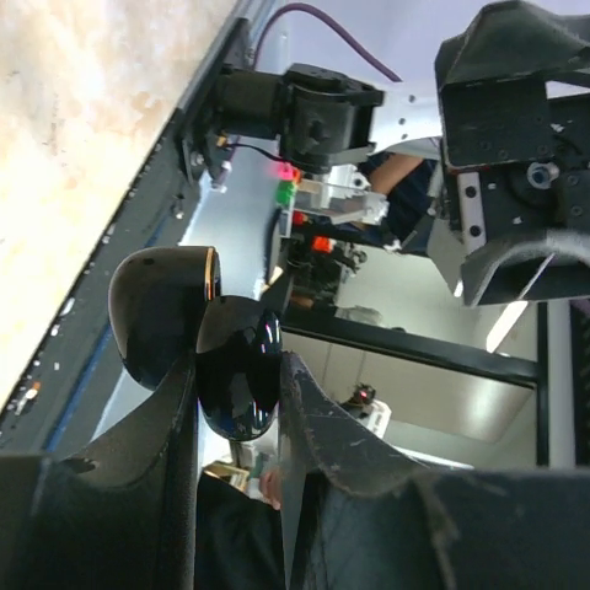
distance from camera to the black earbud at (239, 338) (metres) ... 0.13
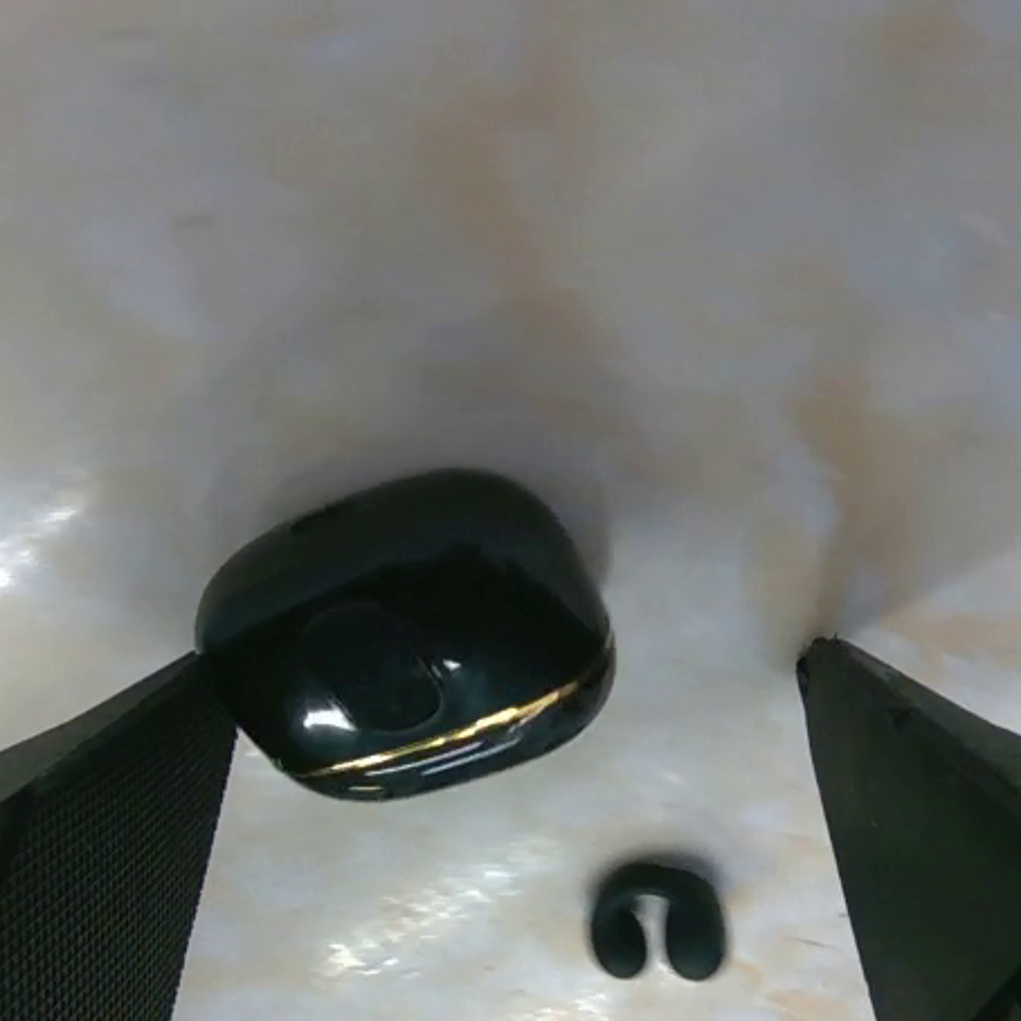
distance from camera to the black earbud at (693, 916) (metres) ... 0.17
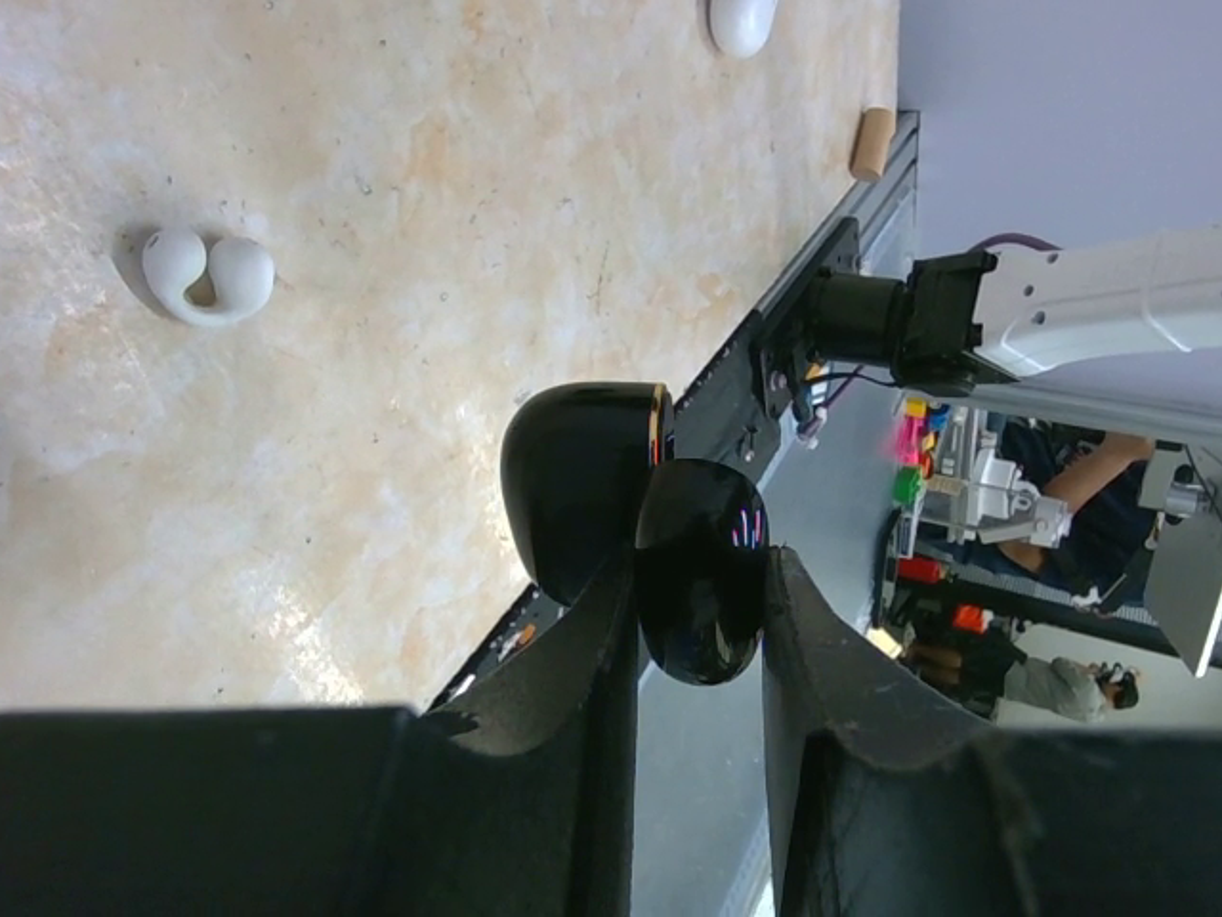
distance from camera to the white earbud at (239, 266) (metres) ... 0.19
